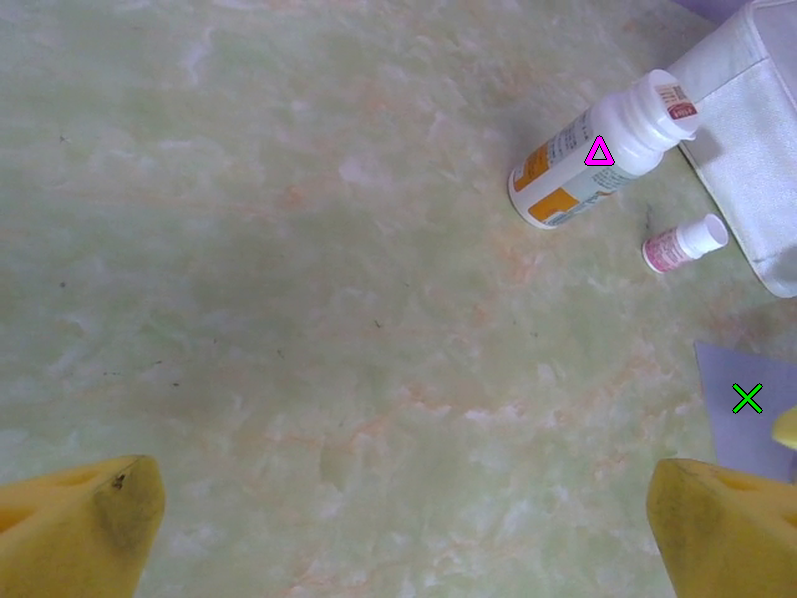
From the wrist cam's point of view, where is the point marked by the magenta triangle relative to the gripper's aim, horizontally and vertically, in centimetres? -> 10.6 centimetres to the right, then 1.3 centimetres up
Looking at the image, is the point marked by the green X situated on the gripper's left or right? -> right
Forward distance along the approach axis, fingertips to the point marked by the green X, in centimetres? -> 23.5 centimetres
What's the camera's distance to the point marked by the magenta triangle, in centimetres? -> 26.9 centimetres
